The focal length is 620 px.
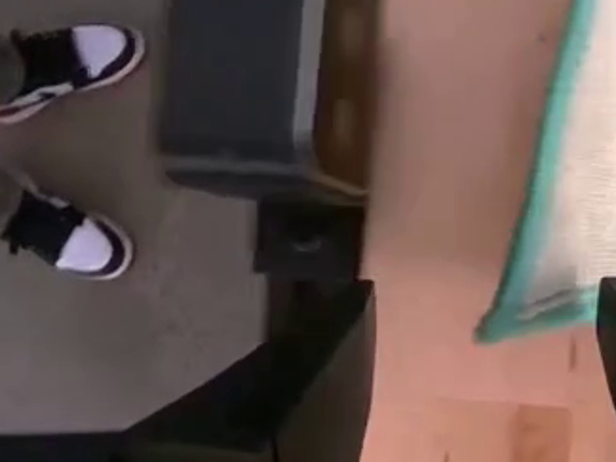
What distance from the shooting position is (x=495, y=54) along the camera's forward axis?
13.9 cm

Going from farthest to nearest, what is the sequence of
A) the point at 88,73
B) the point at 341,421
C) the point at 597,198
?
the point at 88,73
the point at 597,198
the point at 341,421

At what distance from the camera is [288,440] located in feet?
0.210

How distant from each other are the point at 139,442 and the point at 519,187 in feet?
0.381

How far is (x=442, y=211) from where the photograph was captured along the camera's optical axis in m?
0.142

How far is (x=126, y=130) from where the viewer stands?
2.852 feet

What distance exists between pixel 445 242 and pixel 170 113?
0.227 feet

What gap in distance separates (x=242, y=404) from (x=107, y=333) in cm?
84.2

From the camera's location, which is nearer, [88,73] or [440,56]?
[440,56]

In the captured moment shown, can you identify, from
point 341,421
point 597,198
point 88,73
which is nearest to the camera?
point 341,421

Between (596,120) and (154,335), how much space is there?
2.545 feet

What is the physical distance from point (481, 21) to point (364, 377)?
0.298 feet

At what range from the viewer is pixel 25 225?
811 mm

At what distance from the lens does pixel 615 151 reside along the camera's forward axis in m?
0.132

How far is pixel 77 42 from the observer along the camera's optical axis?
836mm

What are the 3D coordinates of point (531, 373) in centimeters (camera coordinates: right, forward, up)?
(5.1, 13.6, -3.3)

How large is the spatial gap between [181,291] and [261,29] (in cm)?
76.4

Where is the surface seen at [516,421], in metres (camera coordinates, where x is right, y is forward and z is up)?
(0.048, 0.136, -0.044)

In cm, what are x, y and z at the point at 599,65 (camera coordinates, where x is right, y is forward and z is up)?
(6.8, 13.3, 3.9)

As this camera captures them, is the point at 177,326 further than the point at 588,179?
Yes

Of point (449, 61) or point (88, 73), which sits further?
point (88, 73)

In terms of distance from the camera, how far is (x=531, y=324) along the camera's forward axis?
136 mm

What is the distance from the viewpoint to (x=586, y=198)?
13.3 centimetres
